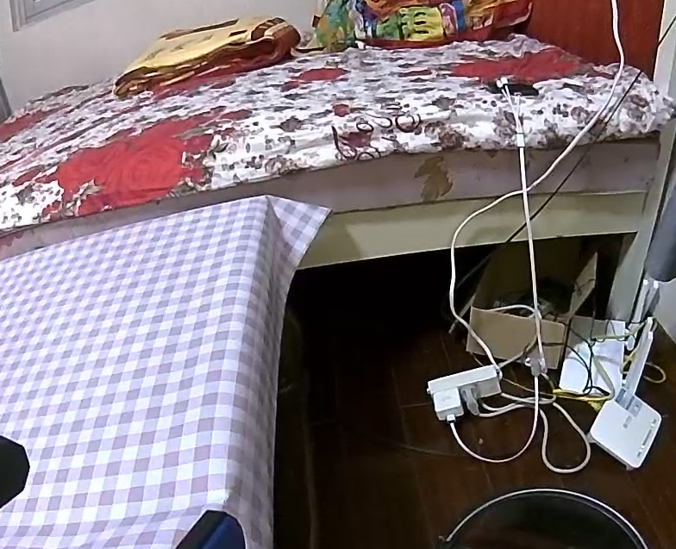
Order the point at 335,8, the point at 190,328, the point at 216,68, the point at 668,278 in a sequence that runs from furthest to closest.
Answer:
the point at 335,8 > the point at 216,68 > the point at 668,278 > the point at 190,328

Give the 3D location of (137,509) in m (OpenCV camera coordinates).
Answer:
(-0.163, 0.169, 0.357)

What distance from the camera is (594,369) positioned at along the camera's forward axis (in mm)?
935

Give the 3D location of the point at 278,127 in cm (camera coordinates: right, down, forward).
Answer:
(-10.2, -23.7, 83.0)

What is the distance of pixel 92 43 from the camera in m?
2.059

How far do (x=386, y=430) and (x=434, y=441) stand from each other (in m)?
0.091

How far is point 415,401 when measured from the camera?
0.982m

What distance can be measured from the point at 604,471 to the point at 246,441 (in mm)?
674

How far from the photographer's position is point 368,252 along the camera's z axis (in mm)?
932

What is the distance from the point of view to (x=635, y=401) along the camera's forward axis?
83.6 centimetres

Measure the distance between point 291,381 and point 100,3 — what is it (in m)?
2.060

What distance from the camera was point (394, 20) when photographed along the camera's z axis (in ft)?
4.679

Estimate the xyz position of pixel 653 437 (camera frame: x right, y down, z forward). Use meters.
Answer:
(0.557, 0.283, 0.786)

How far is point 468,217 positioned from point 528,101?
229mm

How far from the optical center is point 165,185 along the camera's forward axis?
814 mm

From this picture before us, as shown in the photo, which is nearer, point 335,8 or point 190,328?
point 190,328

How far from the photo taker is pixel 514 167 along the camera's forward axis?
0.837 m

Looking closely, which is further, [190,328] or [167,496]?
[190,328]

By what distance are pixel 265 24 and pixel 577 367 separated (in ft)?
4.066

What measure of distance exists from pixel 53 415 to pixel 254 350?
224 mm

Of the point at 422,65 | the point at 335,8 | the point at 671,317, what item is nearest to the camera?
the point at 671,317

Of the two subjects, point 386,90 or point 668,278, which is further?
point 386,90

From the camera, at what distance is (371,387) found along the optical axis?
3.373ft
